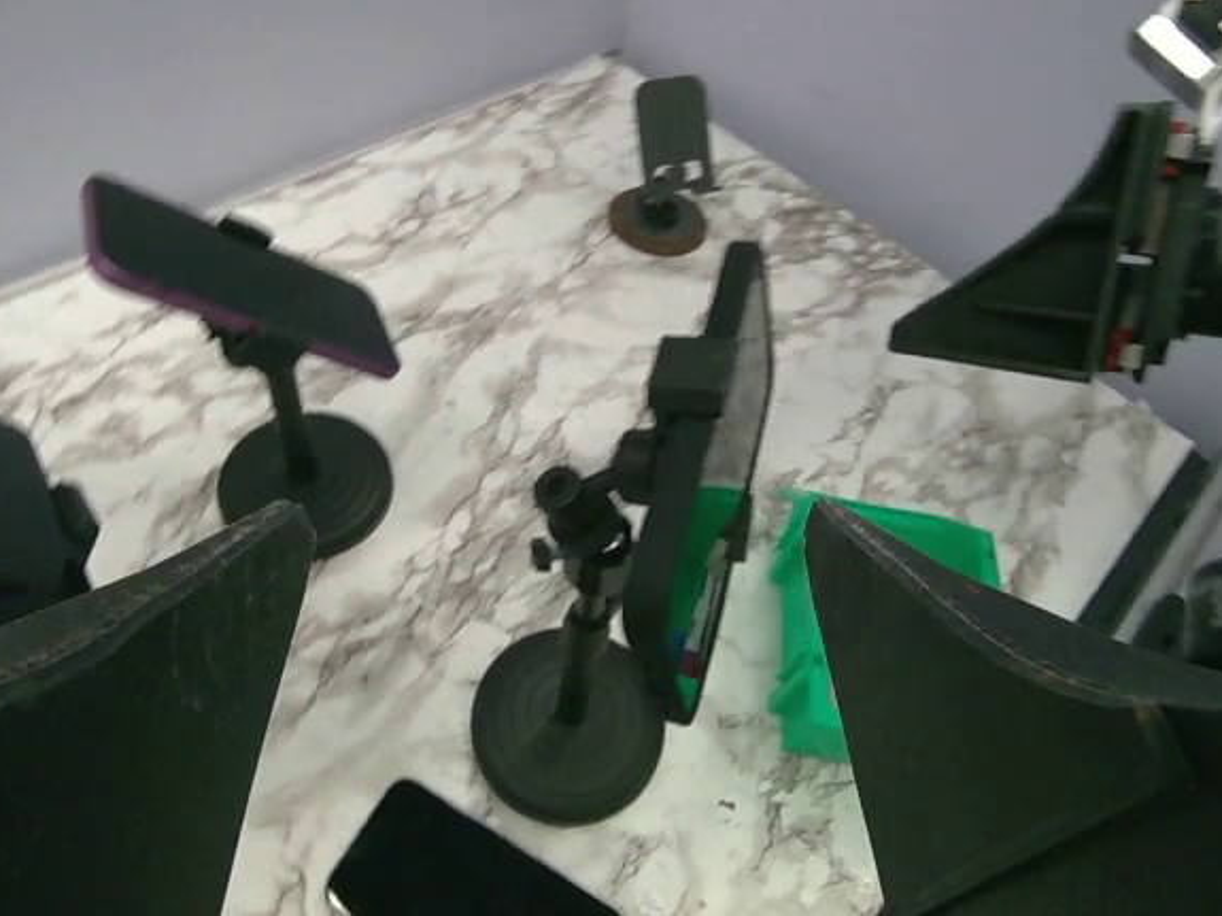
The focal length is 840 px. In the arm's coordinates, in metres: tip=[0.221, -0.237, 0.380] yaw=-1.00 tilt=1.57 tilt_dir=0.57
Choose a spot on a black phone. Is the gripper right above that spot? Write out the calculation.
Black phone: pixel (421, 861)
Going straight down, the gripper lands at: (495, 906)
Offset right in the picture ≈ -0.039 m
Offset up in the picture ≈ 0.017 m
Picture right, in the arm's axes = (cos(yaw), sin(yaw)) = (cos(-1.00), sin(-1.00)) = (0.540, -0.841)
Picture up, in the arm's axes = (-sin(yaw), cos(yaw)) = (0.841, 0.540)
Move = offset right · picture right + offset up · picture up = -0.039 · (0.540, -0.841) + 0.017 · (0.841, 0.540) = (-0.007, 0.042) m
New position = tip + move = (0.221, -0.237) + (-0.007, 0.042) = (0.214, -0.195) m
Length of the move = √((-0.007)² + 0.042²) = 0.043 m
Lined up (within 0.02 m)? 0.043 ≥ 0.02, so no
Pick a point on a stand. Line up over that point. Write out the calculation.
Stand: pixel (568, 723)
Going straight down, the gripper lands at: (495, 906)
Offset right in the picture ≈ 0.034 m
Offset up in the picture ≈ 0.089 m
Picture right, in the arm's axes = (cos(yaw), sin(yaw)) = (cos(-1.00), sin(-1.00)) = (0.540, -0.841)
Picture up, in the arm's axes = (-sin(yaw), cos(yaw)) = (0.841, 0.540)
Move = offset right · picture right + offset up · picture up = 0.034 · (0.540, -0.841) + 0.089 · (0.841, 0.540) = (0.093, 0.019) m
New position = tip + move = (0.221, -0.237) + (0.093, 0.019) = (0.314, -0.218) m
Length of the move = √(0.093² + 0.019²) = 0.095 m
Already lined up (within 0.02 m)? 0.095 ≥ 0.02, so no
